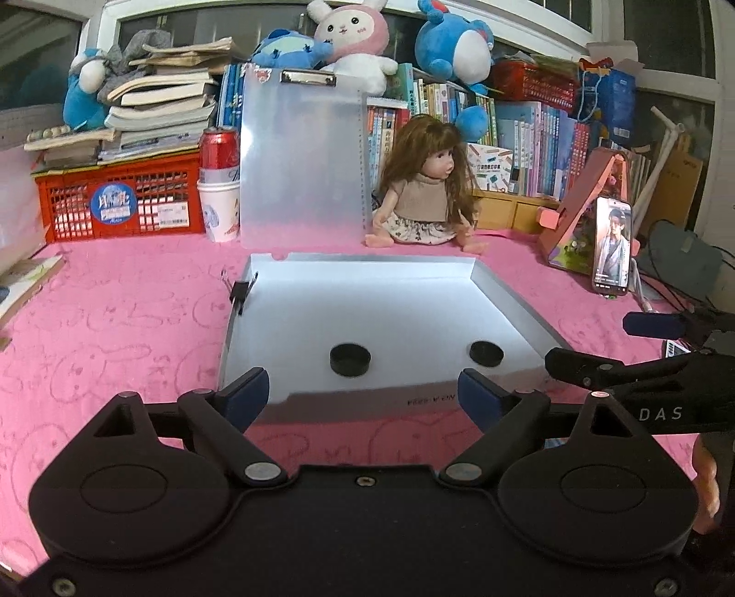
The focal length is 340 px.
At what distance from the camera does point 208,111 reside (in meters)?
0.46

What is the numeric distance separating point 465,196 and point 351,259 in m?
0.29

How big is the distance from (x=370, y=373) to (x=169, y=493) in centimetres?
23.9

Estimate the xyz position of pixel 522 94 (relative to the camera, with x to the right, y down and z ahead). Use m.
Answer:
(0.359, -0.447, 0.636)

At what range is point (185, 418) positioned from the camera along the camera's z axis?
7.9 centimetres

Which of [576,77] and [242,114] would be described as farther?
[576,77]

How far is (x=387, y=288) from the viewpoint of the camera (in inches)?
16.34

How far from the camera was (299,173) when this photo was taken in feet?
1.76

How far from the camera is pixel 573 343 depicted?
351 mm

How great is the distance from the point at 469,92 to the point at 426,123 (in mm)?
228

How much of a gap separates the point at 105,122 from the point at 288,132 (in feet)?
1.10

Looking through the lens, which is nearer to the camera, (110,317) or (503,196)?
(110,317)

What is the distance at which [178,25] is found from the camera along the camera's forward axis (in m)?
0.55

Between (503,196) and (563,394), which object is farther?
(503,196)

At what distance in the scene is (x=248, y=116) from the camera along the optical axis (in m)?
0.49

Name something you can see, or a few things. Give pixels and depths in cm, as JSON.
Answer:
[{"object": "white tray", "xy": [519, 302], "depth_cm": 36.1}]

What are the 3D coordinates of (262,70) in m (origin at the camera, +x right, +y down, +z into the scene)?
(-0.174, -0.371, 0.476)

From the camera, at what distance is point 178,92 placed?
427 mm
